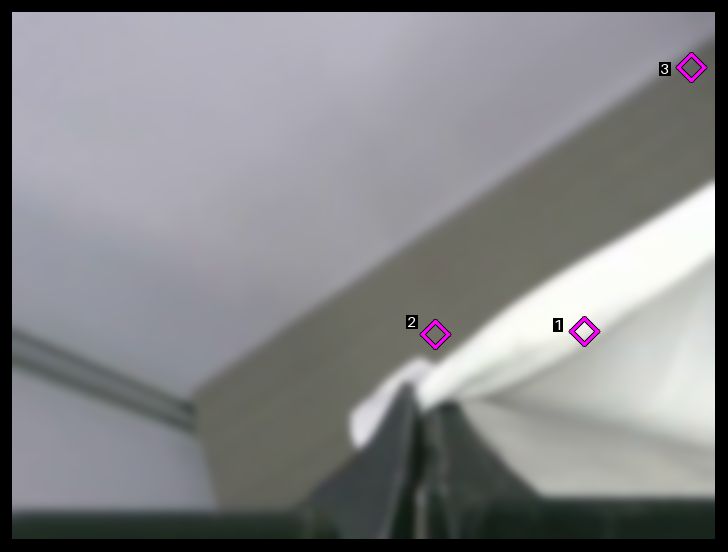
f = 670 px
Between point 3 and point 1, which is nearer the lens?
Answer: point 1
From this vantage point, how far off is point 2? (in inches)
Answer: 27.1 inches
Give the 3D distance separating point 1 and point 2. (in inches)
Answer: 21.7 inches
